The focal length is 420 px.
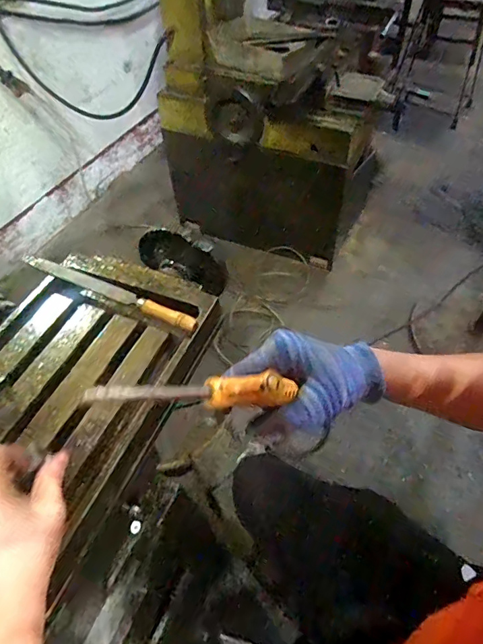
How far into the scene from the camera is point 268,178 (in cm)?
165.4

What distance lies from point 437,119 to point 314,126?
40.6 cm

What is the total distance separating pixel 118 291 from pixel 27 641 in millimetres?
390

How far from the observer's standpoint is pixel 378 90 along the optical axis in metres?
1.397

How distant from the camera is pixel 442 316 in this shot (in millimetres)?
1605

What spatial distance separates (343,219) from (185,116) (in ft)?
2.416

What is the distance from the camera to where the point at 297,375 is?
0.321 meters

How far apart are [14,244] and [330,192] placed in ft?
4.308

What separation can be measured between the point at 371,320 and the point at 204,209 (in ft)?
3.025

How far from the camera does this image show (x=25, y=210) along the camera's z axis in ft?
5.966

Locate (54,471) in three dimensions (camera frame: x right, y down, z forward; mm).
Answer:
(-143, 115, 345)

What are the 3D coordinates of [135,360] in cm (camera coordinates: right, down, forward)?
(-12.3, 4.4, 51.3)

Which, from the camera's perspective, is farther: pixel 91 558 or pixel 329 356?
pixel 91 558

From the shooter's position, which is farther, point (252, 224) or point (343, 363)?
point (252, 224)

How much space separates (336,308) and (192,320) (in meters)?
1.450

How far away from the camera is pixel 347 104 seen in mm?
1283

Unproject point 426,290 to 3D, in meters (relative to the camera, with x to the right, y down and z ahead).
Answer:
(0.768, -0.137, 1.706)

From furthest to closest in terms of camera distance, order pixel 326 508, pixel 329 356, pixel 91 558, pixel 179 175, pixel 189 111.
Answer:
pixel 179 175 → pixel 189 111 → pixel 326 508 → pixel 91 558 → pixel 329 356

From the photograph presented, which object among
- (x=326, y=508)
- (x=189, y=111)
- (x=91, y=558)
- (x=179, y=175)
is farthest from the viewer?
(x=179, y=175)

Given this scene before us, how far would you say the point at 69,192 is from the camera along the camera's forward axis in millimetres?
1951

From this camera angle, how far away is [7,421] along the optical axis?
0.476m

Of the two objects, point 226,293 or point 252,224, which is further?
point 252,224

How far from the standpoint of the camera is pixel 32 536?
0.292m
